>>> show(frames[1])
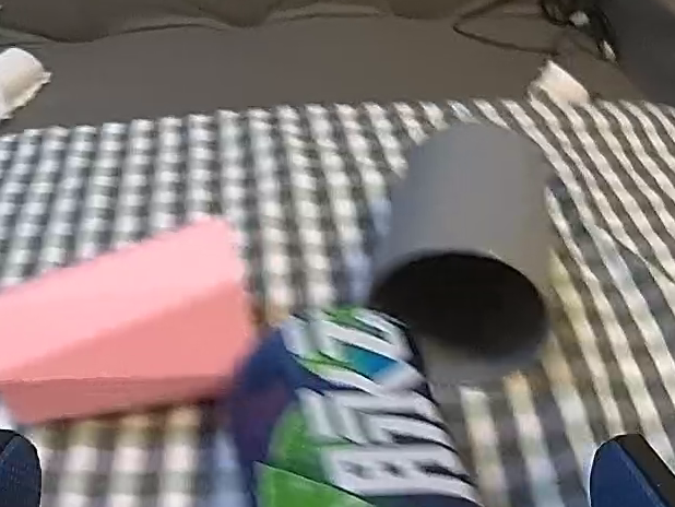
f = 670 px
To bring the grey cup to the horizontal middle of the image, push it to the left.
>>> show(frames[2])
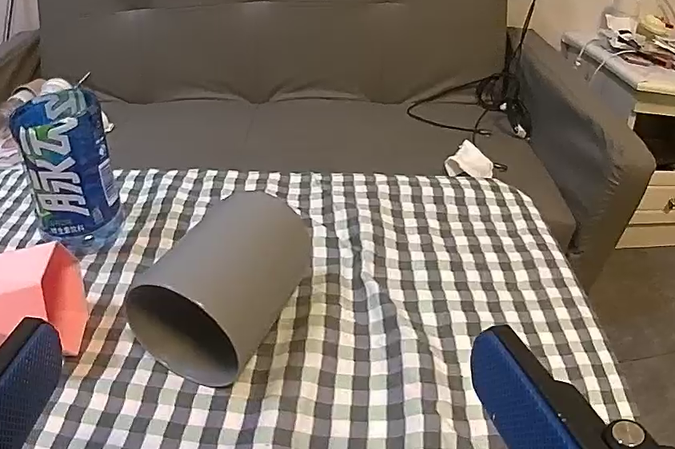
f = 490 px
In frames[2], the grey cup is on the left.
